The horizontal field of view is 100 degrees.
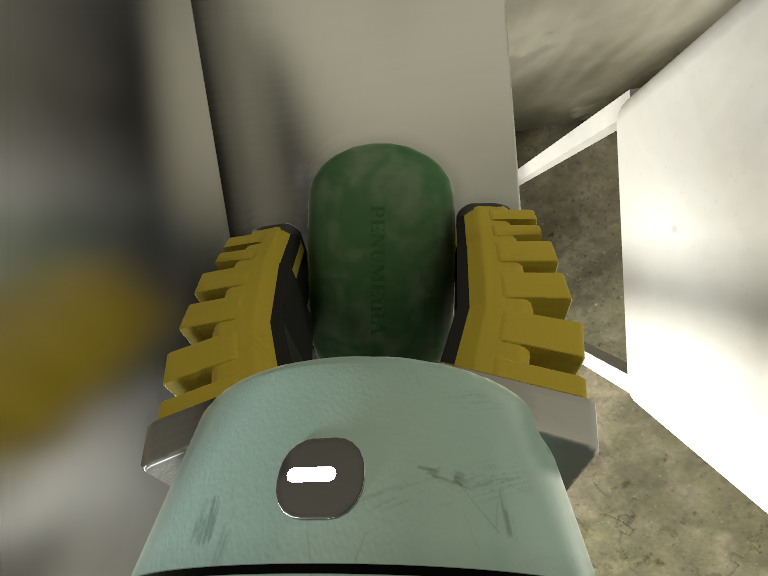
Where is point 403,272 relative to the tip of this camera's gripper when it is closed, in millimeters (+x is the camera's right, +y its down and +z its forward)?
(8, 3, -10)

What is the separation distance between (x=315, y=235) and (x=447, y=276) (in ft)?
0.156

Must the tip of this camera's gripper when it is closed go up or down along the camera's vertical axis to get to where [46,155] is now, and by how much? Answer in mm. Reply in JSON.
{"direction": "up", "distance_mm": 25}

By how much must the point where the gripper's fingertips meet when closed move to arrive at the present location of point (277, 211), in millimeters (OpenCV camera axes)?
(-56, -33, 56)

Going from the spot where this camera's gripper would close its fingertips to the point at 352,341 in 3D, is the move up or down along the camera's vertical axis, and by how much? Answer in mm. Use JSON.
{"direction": "down", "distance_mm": 26}

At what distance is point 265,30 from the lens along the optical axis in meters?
0.164

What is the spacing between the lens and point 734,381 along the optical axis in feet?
1.000

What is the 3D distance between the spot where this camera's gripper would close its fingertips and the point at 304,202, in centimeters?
7.7

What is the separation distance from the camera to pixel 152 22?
0.123 meters

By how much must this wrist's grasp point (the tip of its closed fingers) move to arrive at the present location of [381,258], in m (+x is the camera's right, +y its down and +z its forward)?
(0.001, -0.002, -0.011)

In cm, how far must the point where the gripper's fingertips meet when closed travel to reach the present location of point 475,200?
7.6

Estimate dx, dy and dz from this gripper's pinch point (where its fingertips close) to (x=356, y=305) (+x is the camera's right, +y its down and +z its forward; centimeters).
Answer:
(-0.8, 1.4, -0.9)

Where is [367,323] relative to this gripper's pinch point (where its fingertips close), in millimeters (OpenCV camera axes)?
(-4, 20, -8)

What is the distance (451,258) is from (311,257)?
49 millimetres

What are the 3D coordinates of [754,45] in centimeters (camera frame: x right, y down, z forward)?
(29.3, -19.2, 25.6)

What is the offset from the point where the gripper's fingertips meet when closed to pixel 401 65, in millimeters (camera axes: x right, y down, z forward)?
(10, -102, 42)

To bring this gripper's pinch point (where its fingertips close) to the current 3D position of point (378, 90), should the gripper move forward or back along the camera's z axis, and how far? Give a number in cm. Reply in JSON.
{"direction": "forward", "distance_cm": 4.4}

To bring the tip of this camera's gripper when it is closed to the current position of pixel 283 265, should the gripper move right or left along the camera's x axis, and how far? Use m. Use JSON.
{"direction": "left", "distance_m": 0.030}

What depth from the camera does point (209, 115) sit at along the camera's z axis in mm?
156

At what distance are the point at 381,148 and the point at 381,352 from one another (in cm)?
6.8
